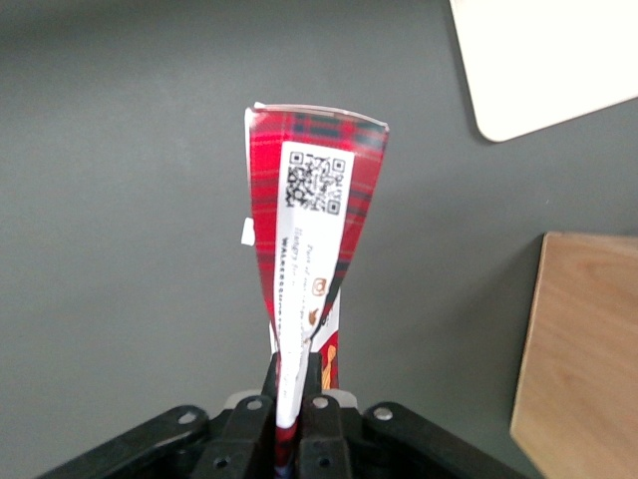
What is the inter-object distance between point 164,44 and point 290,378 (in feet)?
1.706

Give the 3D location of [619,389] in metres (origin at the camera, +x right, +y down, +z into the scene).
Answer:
(0.347, 0.169, 0.448)

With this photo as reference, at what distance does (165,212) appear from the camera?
0.539m

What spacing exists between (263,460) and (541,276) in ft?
2.017

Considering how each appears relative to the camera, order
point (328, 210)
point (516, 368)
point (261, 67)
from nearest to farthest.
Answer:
point (328, 210) < point (261, 67) < point (516, 368)

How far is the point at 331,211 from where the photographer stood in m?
0.102

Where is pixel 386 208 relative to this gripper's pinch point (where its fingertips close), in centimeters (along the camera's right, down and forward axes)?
(10.7, -10.6, 40.4)

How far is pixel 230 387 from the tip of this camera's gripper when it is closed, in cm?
49.8

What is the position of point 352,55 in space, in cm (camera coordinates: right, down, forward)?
(4.1, -25.4, 51.6)

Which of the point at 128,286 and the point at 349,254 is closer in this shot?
the point at 349,254

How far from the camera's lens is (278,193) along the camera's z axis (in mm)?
102

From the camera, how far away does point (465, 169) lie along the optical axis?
22.26 inches

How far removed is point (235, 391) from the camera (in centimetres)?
61.4

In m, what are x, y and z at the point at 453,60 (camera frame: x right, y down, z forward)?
(0.181, -0.254, 0.529)

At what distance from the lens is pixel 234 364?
0.603 metres

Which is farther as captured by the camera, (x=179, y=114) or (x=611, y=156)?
(x=611, y=156)

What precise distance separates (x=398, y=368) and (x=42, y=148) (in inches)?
23.86

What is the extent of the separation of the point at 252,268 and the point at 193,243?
0.298 ft

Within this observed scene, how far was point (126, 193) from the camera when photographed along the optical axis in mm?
529

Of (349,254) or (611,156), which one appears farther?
(611,156)

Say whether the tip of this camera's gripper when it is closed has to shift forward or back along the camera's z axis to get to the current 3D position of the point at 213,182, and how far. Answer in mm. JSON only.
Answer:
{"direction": "forward", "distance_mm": 373}

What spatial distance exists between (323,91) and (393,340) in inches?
15.36

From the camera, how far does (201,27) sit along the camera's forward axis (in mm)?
492

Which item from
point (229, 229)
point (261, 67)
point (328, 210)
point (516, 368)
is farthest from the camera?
point (516, 368)

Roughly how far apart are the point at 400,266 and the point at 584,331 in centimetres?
25.4

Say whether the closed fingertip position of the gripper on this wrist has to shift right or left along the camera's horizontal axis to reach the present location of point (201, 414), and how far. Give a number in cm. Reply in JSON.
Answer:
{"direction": "left", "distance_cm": 2.3}

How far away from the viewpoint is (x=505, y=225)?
591 millimetres
